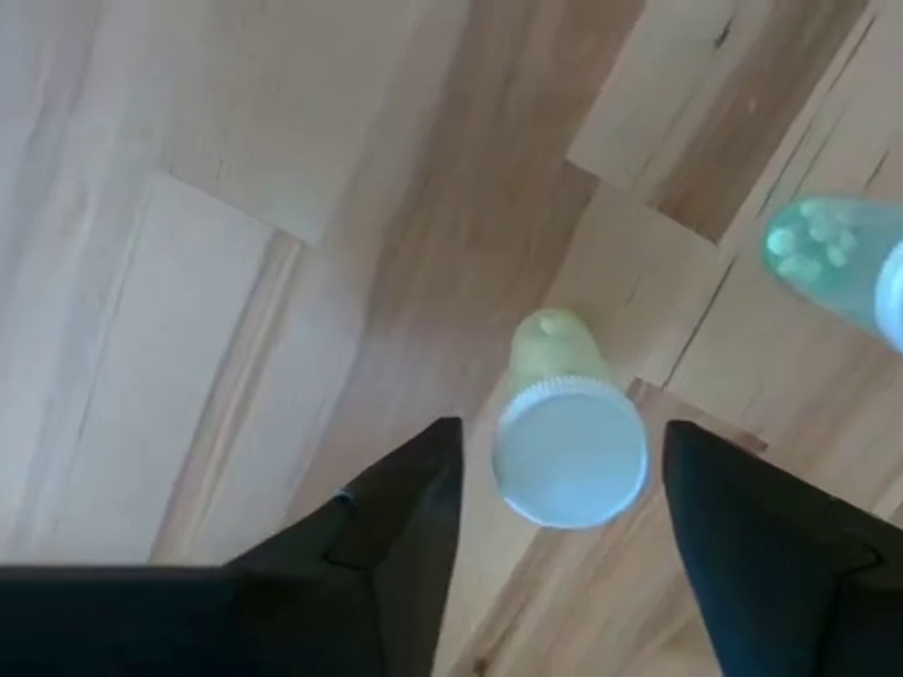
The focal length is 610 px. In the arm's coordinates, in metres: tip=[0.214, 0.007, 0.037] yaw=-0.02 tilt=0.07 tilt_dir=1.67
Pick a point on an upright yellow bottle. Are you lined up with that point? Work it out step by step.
Upright yellow bottle: pixel (561, 431)
Where the gripper would land: (575, 449)
Gap right in the image ≈ -0.003 m
Gap up in the image ≈ 0.006 m
Image right, in the arm's axes = (cos(yaw), sin(yaw)) = (cos(-0.02), sin(-0.02)) = (1.000, -0.020)
Image up, in the arm's axes = (-sin(yaw), cos(yaw)) = (0.020, 1.000)
Move = gap right × image right + gap up × image up = -0.003 × (1.000, -0.020) + 0.006 × (0.020, 1.000) = (-0.003, 0.006) m
Goal = tip + move = (0.214, 0.007) + (-0.003, 0.006) = (0.211, 0.013) m
Length of the move = √((-0.003)² + 0.006²) = 0.007 m
Lined up (within 0.02 m)? 0.007 < 0.02, so yes
